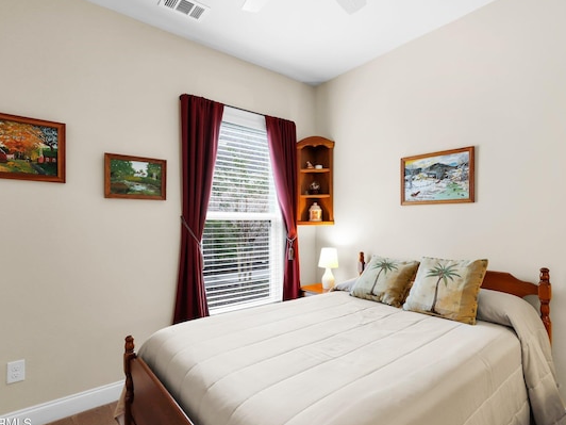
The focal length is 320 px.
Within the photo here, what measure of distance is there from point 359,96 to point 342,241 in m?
1.55

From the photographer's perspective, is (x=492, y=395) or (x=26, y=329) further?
(x=26, y=329)

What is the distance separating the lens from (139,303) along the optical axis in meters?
2.58

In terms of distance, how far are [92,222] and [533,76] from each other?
330 cm

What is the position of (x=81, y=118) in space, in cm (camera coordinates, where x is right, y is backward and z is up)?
(-146, -235, 68)

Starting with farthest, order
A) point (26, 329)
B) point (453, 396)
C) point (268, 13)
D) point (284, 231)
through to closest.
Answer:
point (284, 231)
point (268, 13)
point (26, 329)
point (453, 396)

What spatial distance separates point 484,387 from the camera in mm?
1435

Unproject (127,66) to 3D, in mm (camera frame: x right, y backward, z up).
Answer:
(-1226, -2561, 1147)

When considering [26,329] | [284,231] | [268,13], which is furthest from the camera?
[284,231]

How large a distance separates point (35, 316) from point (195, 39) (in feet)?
8.22

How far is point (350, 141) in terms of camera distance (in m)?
3.46

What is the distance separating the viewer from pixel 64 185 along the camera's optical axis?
7.47 ft

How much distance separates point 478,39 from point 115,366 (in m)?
3.75

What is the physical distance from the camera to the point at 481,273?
6.79 feet

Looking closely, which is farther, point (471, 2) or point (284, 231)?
point (284, 231)

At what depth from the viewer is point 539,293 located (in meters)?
2.06

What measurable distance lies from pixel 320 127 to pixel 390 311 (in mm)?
2360

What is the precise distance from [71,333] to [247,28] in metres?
2.71

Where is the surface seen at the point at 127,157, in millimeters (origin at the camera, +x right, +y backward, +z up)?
(-1217, -2531, 431)

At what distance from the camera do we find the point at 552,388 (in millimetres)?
1810

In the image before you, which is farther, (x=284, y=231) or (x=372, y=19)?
(x=284, y=231)

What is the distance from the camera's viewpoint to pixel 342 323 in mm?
1985

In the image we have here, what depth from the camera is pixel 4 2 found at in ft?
6.89
